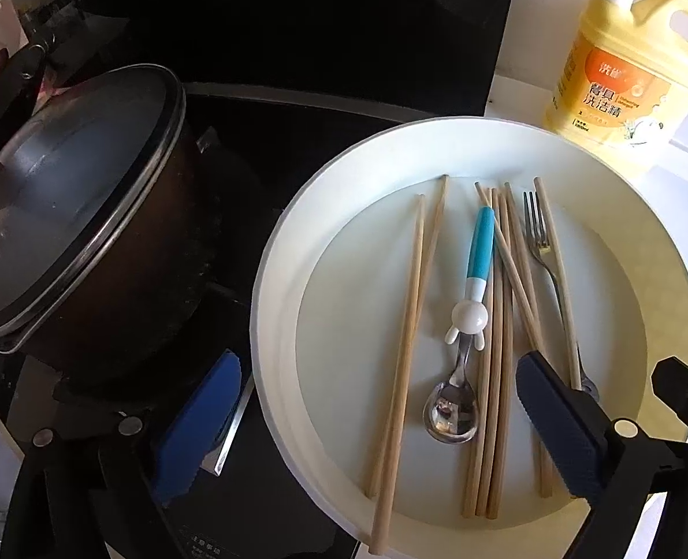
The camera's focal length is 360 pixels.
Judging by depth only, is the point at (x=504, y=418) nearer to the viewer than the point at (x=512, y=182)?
yes
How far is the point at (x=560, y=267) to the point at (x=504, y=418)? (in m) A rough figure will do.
0.11
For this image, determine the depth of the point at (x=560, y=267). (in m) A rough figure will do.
0.22
